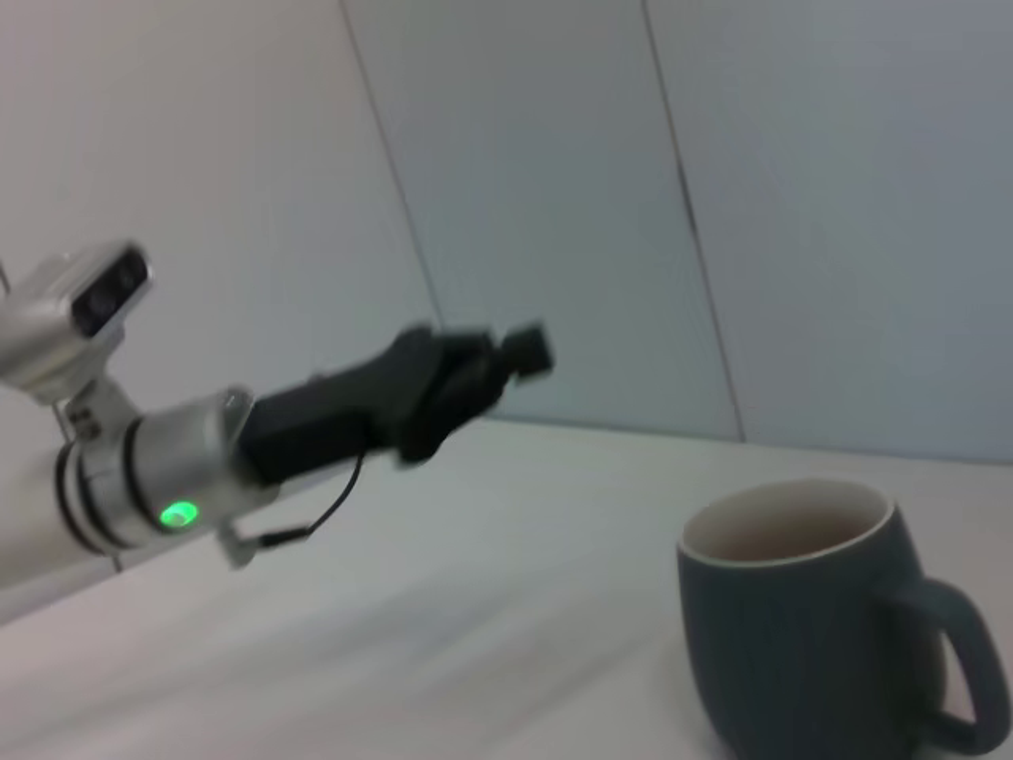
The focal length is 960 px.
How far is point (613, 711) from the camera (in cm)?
41.9
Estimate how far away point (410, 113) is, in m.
0.91
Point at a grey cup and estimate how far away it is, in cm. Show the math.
Pixel: (815, 619)
Edges: (684, 631), (978, 610)
Size in pixels = √((978 - 684)² + (631 - 610)²) = 295 px
Physical size ≈ 10.0 cm
Depth = focal length · physical size / size in pixels = 960 · 10.0 / 295 = 32.5 cm
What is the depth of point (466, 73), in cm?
81.4
